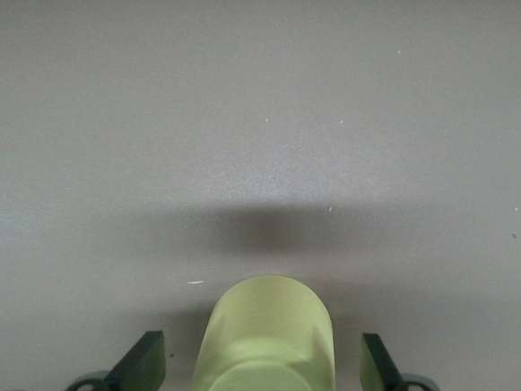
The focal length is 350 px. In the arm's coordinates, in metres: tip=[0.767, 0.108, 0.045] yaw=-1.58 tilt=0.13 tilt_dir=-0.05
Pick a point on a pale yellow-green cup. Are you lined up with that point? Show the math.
Pale yellow-green cup: at (264, 376)
Where the gripper would land: (266, 342)
Gap right in the picture ≈ 0.001 m
Gap up in the picture ≈ 0.001 m
Picture right, in the arm's axes = (cos(yaw), sin(yaw)) = (cos(-1.58), sin(-1.58)) = (-0.009, -1.000)
Picture up, in the arm's axes = (-sin(yaw), cos(yaw)) = (1.000, -0.009)
Move = gap right * picture right + gap up * picture up = 0.001 * (-0.009, -1.000) + 0.001 * (1.000, -0.009) = (0.001, -0.001) m
Goal = tip + move = (0.767, 0.108) + (0.001, -0.001) = (0.768, 0.107) m
Length of the move = sqrt(0.001^2 + (-0.001)^2) = 0.001 m
Lined up (within 0.02 m)? 0.001 < 0.02, so yes
